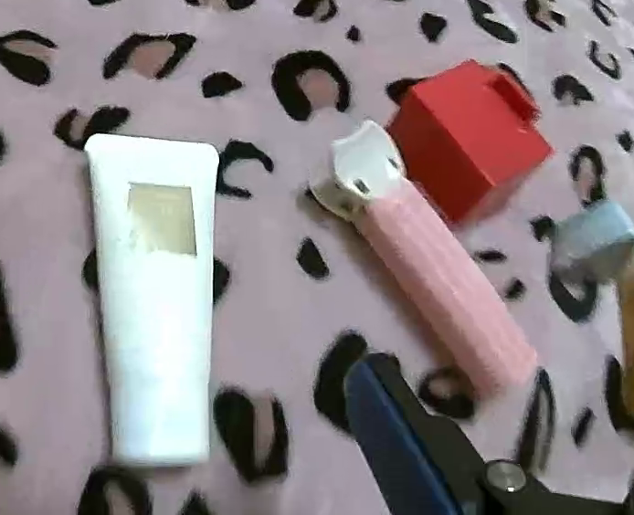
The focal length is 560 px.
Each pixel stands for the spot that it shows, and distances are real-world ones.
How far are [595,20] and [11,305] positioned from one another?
387 mm

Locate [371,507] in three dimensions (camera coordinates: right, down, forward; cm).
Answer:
(2.2, 8.2, 17.5)

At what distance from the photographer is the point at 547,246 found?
0.773 feet

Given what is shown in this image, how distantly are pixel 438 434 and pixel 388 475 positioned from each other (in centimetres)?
1.4

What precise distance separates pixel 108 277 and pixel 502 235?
0.159m

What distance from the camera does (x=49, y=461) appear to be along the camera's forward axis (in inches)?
5.76

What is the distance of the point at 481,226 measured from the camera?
227mm

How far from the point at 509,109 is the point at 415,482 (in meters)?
0.163

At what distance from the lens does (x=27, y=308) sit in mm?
157

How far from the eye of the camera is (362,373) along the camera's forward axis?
11.6 centimetres

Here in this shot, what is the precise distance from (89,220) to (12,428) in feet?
0.239

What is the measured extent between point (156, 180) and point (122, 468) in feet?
0.299

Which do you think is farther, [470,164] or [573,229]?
[573,229]

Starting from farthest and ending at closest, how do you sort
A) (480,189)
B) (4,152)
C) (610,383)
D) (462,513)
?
(610,383), (480,189), (4,152), (462,513)

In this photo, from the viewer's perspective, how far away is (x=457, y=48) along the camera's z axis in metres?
0.267

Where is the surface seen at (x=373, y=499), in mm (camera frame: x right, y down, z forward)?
(22, 80, 176)

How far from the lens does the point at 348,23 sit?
0.250 m

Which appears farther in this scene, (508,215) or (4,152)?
(508,215)

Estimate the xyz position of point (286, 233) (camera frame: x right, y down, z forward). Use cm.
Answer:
(-1.1, -0.8, 19.7)

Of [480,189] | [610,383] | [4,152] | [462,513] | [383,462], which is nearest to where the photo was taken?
[462,513]

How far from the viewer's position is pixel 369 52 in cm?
24.6

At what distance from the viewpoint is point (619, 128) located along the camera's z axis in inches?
11.37

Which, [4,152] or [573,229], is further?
[573,229]
